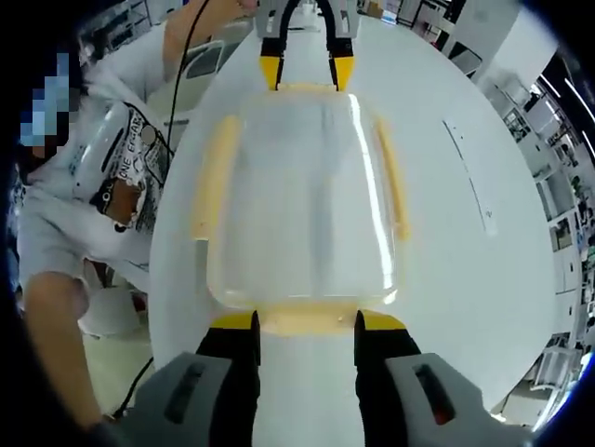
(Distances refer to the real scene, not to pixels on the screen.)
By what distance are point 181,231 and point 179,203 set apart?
45 millimetres

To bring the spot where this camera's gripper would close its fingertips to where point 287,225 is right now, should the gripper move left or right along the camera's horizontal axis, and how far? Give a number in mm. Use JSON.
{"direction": "left", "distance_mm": 32}

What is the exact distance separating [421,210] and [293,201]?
0.653ft

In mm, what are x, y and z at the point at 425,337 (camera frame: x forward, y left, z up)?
(207, -164, -156)

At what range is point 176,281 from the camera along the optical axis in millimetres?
210

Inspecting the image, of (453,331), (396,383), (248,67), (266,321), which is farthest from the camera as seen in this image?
(248,67)

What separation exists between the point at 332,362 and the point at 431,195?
0.291 m

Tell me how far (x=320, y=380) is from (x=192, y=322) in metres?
0.174

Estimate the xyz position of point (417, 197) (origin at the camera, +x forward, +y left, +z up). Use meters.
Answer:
(0.273, -0.172, 0.044)

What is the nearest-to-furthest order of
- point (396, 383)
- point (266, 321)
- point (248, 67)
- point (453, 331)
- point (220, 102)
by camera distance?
point (396, 383) → point (266, 321) → point (453, 331) → point (220, 102) → point (248, 67)

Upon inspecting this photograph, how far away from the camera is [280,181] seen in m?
0.211

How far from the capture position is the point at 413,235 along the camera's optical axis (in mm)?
253

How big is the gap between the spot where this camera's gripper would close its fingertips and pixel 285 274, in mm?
68

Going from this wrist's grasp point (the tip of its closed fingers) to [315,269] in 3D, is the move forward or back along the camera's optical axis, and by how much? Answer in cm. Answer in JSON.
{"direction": "forward", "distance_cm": 6.1}

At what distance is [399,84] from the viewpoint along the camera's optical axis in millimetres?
392

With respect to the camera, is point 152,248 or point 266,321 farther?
point 152,248

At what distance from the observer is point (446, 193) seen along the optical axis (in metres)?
0.283

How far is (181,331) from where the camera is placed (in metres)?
0.189

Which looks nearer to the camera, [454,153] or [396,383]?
[396,383]

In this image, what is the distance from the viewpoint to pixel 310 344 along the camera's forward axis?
0.201 m

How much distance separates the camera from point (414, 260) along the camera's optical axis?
0.241 m

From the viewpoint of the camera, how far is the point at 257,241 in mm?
194

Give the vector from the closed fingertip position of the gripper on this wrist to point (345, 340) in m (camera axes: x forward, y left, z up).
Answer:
(0.076, -0.033, -0.081)

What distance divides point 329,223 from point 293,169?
0.073m

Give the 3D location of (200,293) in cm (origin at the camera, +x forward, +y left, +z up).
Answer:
(20.9, 13.5, -8.5)

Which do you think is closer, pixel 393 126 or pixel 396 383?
pixel 396 383

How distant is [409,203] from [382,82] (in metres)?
0.358
